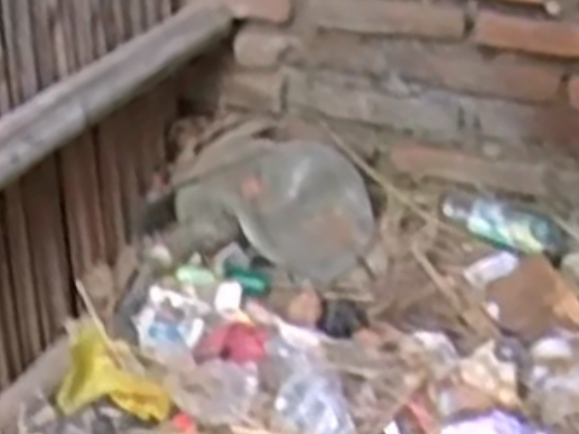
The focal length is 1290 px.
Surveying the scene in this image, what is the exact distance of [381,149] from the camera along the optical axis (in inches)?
70.07

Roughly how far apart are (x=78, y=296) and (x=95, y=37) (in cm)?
31.6

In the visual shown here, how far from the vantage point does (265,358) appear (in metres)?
1.462

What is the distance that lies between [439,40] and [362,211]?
24.5 centimetres

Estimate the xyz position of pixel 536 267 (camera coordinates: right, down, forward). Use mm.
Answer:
(295, 59, 1595)

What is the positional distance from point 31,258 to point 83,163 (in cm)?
14.7

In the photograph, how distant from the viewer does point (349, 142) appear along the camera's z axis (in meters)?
1.793

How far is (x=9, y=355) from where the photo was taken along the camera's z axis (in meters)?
1.446

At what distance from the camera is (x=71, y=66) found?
1485mm

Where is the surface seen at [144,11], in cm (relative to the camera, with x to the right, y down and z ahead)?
(-18.7, -26.5, 163.9)

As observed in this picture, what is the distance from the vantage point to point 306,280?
1653 mm

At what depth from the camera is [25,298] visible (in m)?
1.477

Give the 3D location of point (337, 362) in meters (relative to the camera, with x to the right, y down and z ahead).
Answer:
(0.053, 0.164, 1.480)

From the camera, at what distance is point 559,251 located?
1.647 metres

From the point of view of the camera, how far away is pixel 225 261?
1.633 meters
